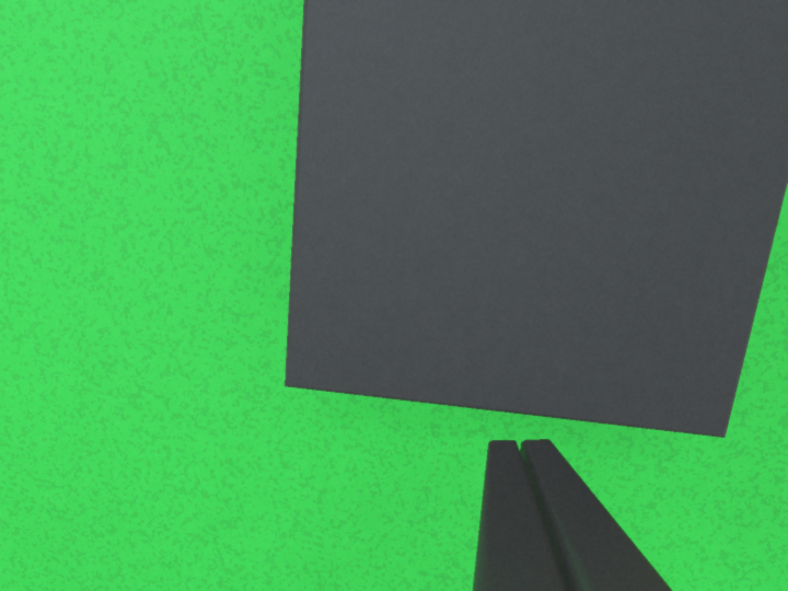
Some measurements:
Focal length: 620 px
If you want to line up with point x=627, y=224, is it a left or a right move? right
Give the horizontal offset in the image from the fingertips to point x=8, y=170. (in mm) 99 left
In the wrist camera image, does the gripper need to move up or down to point straight at point x=8, y=170? up
Is the gripper's aim off point x=67, y=336 by no more than 50 mm? no
Move the end effector until it points at the box at x=537, y=204 — how far in each direction, sideways and vertical? (in mm) 1 right, then 40 up
Give the depth of point x=627, y=224 relative to the camera. (in mm) 92
